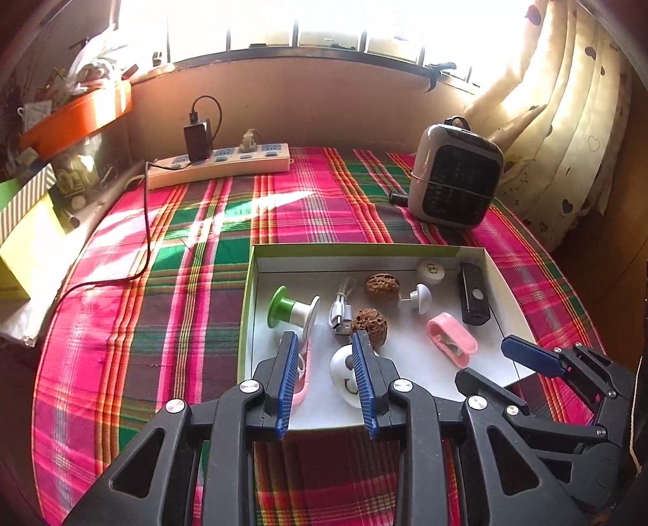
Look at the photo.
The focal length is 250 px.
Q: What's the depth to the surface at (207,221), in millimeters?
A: 278 millimeters.
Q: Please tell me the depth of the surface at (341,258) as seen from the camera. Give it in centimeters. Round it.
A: It's 22 centimeters away.
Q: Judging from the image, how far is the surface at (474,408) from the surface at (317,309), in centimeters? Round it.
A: The distance is about 15 centimeters.
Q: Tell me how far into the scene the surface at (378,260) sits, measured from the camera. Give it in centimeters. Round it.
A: About 23 centimeters from the camera.
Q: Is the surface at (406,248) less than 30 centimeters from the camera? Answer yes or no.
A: Yes
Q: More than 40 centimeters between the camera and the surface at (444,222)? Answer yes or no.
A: No
